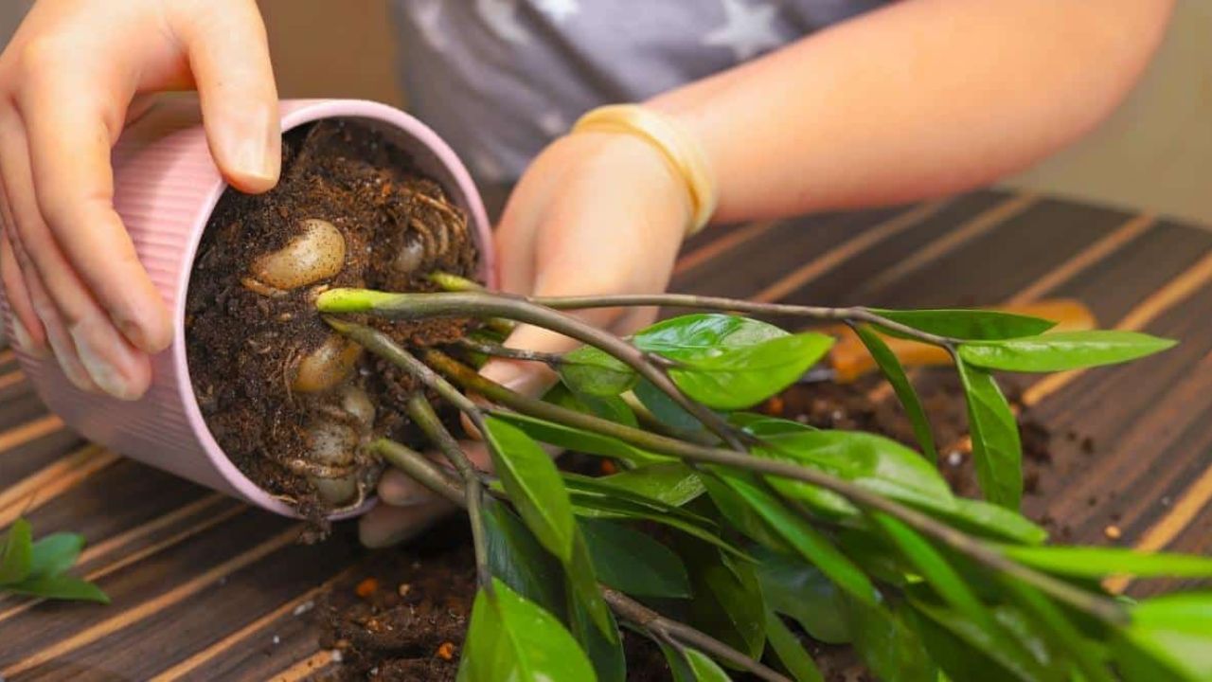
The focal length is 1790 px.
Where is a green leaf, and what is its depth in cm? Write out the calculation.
Pixel: (1064, 349)
Edge pixels: (960, 354), (1173, 342)
Size in the image = sqrt((1173 - 960)^2 + (354 - 342)^2) = 213 px
Physical size: about 6.3 cm
Distance from the camera = focal length * physical size / size in the image = 1790 * 6.3 / 213 = 52.9 cm
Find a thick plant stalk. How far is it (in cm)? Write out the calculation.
Pixel: (784, 473)
Edge pixels: (425, 356), (1124, 613)
Size in the image = sqrt((1124 - 425)^2 + (613 - 356)^2) = 745 px
Physical size: about 20.0 cm
Distance from the camera = focal length * physical size / size in the image = 1790 * 20.0 / 745 = 48.1 cm
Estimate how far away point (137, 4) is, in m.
0.623
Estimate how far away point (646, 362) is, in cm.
52.9
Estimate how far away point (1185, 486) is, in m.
0.703
